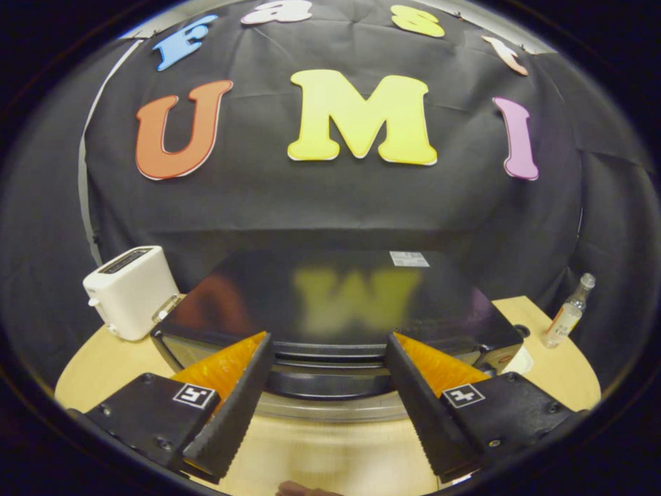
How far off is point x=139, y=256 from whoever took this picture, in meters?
Somewhere near 0.362 m.
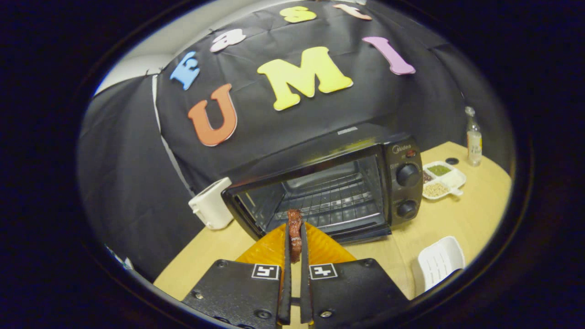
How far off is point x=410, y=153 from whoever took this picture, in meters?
Somewhere near 0.152 m.
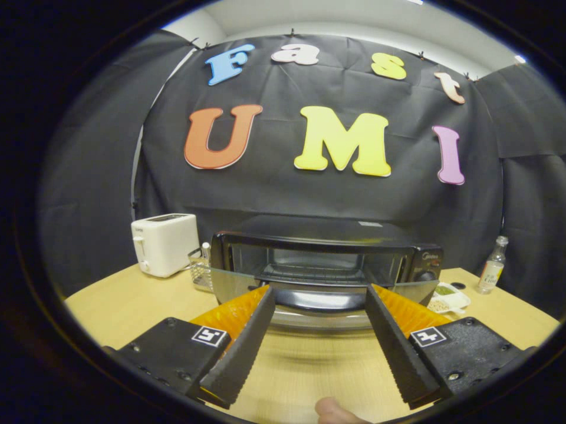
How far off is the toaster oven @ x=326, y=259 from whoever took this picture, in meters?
Somewhere near 0.441 m.
